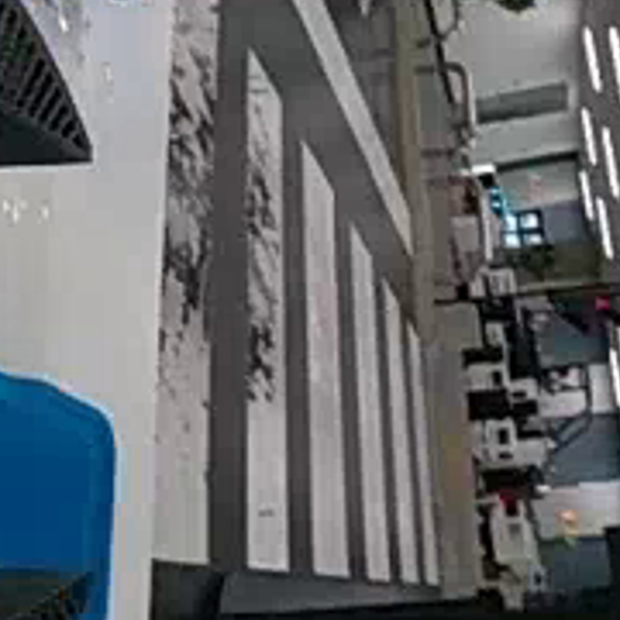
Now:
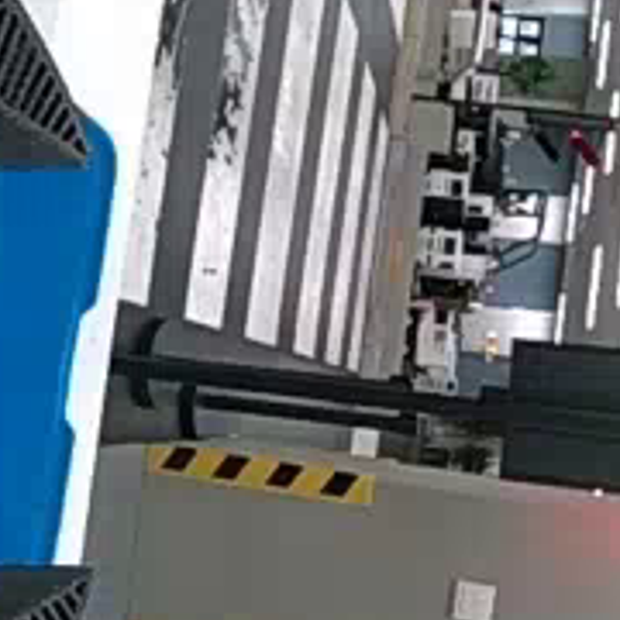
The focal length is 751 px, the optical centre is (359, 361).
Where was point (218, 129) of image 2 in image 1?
[254, 370]
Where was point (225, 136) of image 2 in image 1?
[262, 375]
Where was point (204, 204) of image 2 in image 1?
[251, 446]
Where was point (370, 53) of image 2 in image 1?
[386, 274]
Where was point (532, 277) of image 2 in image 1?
[593, 448]
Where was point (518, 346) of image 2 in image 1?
[609, 533]
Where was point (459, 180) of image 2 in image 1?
[498, 370]
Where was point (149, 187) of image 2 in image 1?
[193, 441]
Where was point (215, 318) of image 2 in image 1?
[280, 561]
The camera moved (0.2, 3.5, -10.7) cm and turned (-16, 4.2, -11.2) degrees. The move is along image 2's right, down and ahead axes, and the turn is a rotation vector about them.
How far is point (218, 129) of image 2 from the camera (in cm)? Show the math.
Same point in image 1: (254, 370)
Lens distortion: small
With the camera's turn undone = (254, 370) rotated by (16, -4.2, 11.2) degrees = (213, 127)
Parallax in x = 213 - 218 = -5 px, too small to triangulate
Depth by eye ≈ 286.2 cm
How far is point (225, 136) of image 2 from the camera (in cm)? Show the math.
Same point in image 1: (262, 375)
Lens distortion: small
With the camera's turn undone = (262, 375) rotated by (16, -4.2, 11.2) degrees = (221, 135)
Parallax in x = 221 - 225 = -4 px, too small to triangulate
Depth by eye ≈ 294.4 cm
